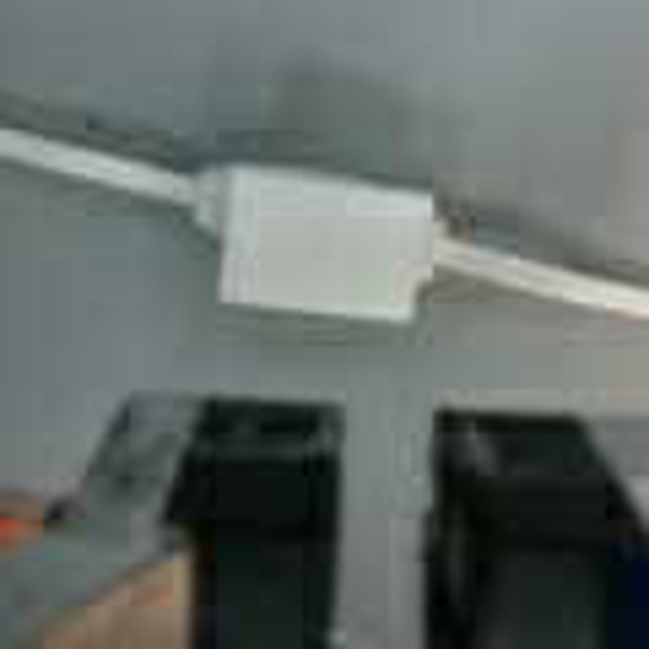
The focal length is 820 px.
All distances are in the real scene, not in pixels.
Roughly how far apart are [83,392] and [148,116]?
81mm

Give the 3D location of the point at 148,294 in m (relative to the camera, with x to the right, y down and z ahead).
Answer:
(-0.053, -0.015, 0.216)

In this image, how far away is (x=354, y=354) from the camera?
0.717 feet

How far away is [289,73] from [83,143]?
52 millimetres

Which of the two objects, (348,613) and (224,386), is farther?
(348,613)

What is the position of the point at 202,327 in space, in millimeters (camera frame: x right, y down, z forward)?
(-40, -6, 219)

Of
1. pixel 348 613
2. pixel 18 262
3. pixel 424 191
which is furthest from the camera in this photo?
pixel 348 613

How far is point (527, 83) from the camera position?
0.185 meters

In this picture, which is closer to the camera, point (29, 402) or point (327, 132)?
point (327, 132)

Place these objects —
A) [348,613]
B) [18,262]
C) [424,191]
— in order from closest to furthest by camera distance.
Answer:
[424,191] → [18,262] → [348,613]

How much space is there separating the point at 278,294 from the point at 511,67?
72mm

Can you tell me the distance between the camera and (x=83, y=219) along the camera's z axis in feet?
0.683

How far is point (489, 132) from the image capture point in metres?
0.190

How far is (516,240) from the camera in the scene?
0.652ft

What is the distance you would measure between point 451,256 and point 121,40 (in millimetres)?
89

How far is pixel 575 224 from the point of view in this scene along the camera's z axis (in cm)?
19.6

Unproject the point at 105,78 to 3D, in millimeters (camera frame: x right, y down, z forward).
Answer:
(-57, -63, 191)

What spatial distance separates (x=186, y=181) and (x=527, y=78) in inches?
3.19

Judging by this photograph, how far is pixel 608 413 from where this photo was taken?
0.220 metres

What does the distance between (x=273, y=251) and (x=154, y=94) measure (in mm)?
49

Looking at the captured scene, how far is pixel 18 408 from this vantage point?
23.4 cm

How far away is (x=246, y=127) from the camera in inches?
7.59

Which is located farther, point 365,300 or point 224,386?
point 224,386
